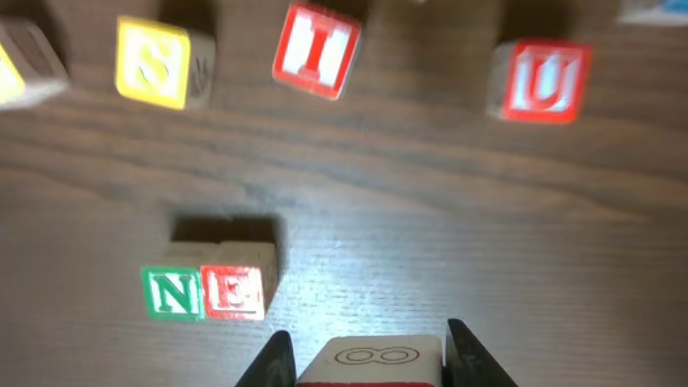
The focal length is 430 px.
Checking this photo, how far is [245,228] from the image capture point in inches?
9.10

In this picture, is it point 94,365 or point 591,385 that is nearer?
point 591,385

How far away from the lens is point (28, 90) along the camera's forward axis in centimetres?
19.4

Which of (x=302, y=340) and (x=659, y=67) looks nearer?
(x=659, y=67)

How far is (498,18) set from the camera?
0.19 meters

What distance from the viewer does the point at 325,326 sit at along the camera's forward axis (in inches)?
9.64

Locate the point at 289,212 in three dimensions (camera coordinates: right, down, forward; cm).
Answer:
(-2.9, 1.0, 22.7)

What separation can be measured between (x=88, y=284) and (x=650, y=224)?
313 mm

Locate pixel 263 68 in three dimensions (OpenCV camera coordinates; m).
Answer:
(-0.039, -0.060, 0.207)

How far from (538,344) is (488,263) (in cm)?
6.0

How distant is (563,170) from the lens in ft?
0.68

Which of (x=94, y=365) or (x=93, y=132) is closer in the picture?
(x=93, y=132)

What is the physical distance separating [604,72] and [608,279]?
10.9 cm

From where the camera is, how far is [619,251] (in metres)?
0.22

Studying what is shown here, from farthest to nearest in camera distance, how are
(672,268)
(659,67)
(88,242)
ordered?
(88,242) → (672,268) → (659,67)

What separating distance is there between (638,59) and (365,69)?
12.6 centimetres

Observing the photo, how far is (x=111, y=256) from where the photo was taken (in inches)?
9.56

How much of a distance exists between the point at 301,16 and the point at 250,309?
0.448 feet

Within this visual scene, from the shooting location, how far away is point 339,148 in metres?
0.21

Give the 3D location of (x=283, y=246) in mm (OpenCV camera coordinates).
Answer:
(-33, 29, 233)

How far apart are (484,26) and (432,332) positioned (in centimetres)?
16.4

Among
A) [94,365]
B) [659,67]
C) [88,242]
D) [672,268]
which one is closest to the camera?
[659,67]

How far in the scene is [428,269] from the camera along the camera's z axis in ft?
0.75
